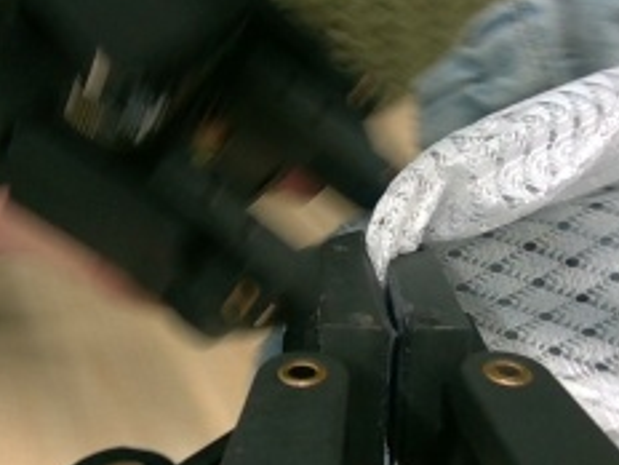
Tell me the distance from the camera to the point at x=182, y=172. Answer in centimeters. 11.1 cm
What distance is the point at x=433, y=49 from the camera at, in centimeters? 30.9 cm
What's the distance to the point at x=252, y=44 from the camera position, in centimeters? 13.3 cm
